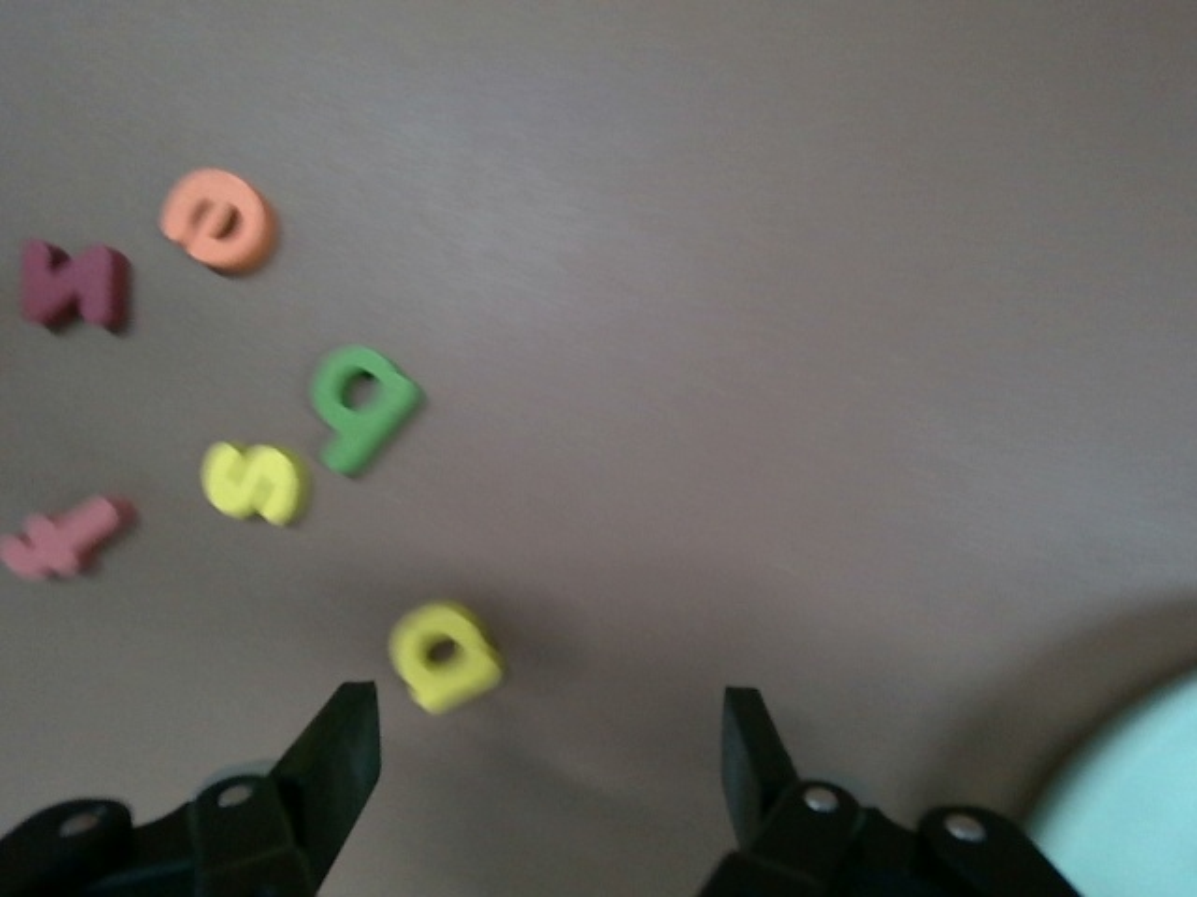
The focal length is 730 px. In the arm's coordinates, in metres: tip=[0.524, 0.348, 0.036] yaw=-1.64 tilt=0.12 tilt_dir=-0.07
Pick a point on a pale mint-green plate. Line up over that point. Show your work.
Pale mint-green plate: pixel (1123, 806)
Spot straight below the gripper: (564, 660)
Gap right in the picture ≈ 0.153 m
Gap up in the picture ≈ -0.040 m
Picture right, in the arm's axes = (cos(yaw), sin(yaw)) = (cos(-1.64), sin(-1.64)) = (-0.069, -0.998)
Picture up, in the arm's axes = (-sin(yaw), cos(yaw)) = (0.998, -0.069)
Move = gap right · picture right + gap up · picture up = 0.153 · (-0.069, -0.998) + (-0.040) · (0.998, -0.069) = (-0.050, -0.150) m
New position = tip + move = (0.524, 0.348) + (-0.050, -0.150) = (0.474, 0.198) m
Distance to move = √((-0.050)² + (-0.150)²) = 0.158 m
Lined up already (within 0.02 m)? 0.158 ≥ 0.02, so no
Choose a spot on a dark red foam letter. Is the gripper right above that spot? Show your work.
Dark red foam letter: pixel (75, 284)
Spot straight below the gripper: (564, 660)
Gap right in the picture ≈ -0.132 m
Gap up in the picture ≈ 0.107 m
Picture right, in the arm's axes = (cos(yaw), sin(yaw)) = (cos(-1.64), sin(-1.64)) = (-0.069, -0.998)
Picture up, in the arm's axes = (-sin(yaw), cos(yaw)) = (0.998, -0.069)
Move = gap right · picture right + gap up · picture up = -0.132 · (-0.069, -0.998) + 0.107 · (0.998, -0.069) = (0.116, 0.124) m
New position = tip + move = (0.524, 0.348) + (0.116, 0.124) = (0.640, 0.472) m
Distance to move = √(0.116² + 0.124²) = 0.170 m
Lined up (within 0.02 m)? 0.170 ≥ 0.02, so no
